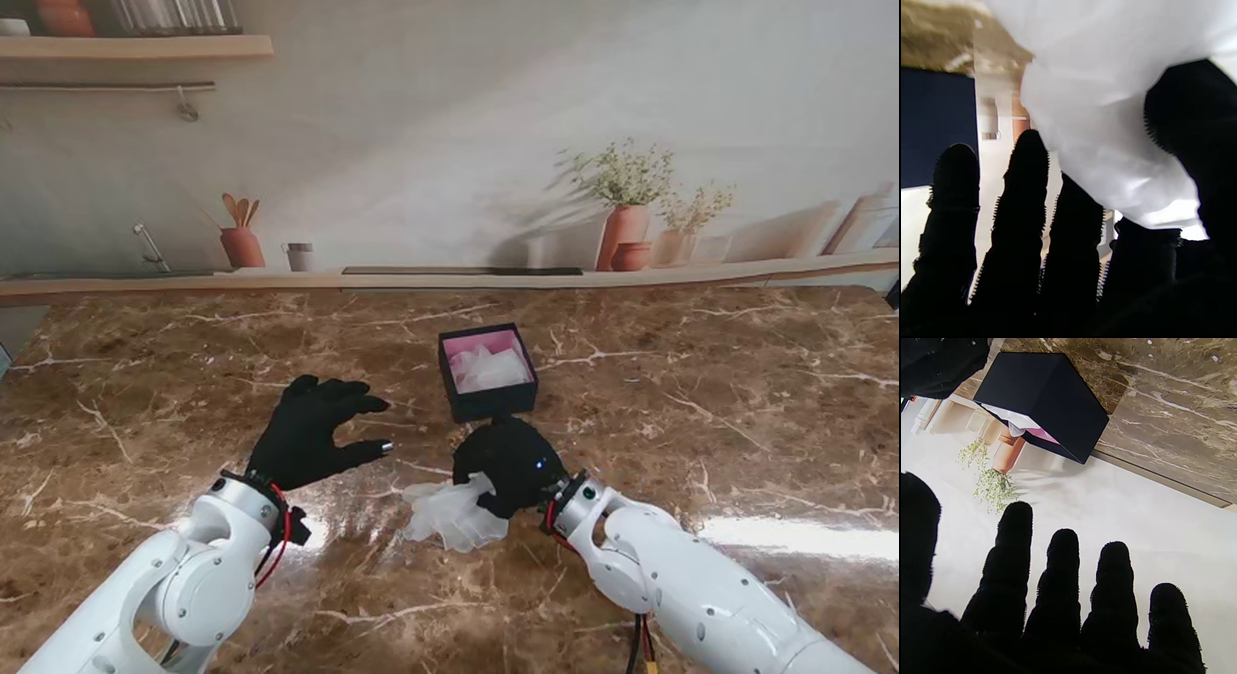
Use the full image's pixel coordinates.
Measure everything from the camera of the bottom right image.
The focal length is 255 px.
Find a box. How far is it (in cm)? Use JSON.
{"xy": [1043, 401], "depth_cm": 27.4}
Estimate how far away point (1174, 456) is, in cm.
37.9
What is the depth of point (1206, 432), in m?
0.270
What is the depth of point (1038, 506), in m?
0.710
